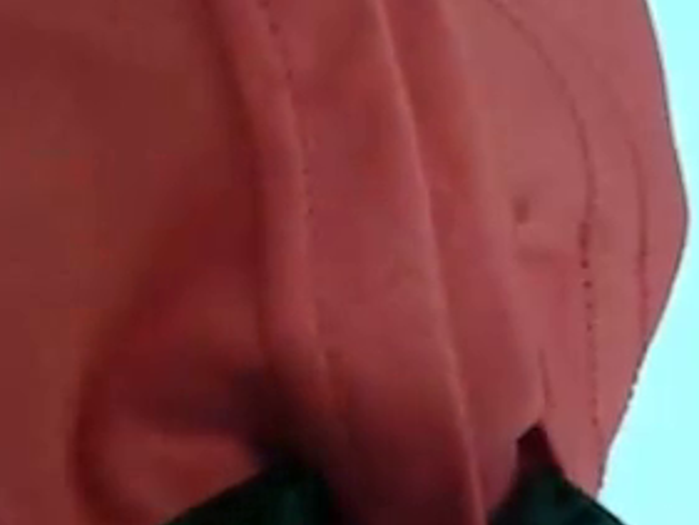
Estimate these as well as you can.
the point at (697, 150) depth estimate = 13.8 cm
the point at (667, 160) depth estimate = 13.8 cm
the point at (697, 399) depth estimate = 13.6 cm
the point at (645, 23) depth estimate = 14.0 cm
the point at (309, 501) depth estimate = 12.8 cm
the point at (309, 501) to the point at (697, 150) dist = 6.4 cm
